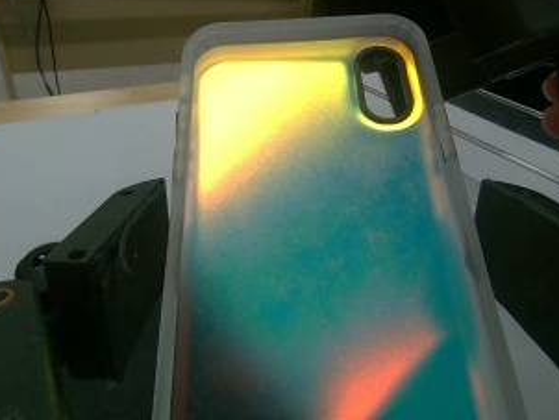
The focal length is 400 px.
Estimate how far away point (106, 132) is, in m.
0.351
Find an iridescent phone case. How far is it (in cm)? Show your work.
Position in the image: (330, 321)
Edge pixels: (172, 219), (469, 216)
Size in pixels = √((469 - 172)² + (219 - 216)²) = 297 px
Actual size ≈ 6.4 cm
Depth = focal length × actual size / size in pixels = 400 × 6.4 / 297 = 8.6 cm
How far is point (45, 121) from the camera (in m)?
0.354
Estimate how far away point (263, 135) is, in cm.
9.9
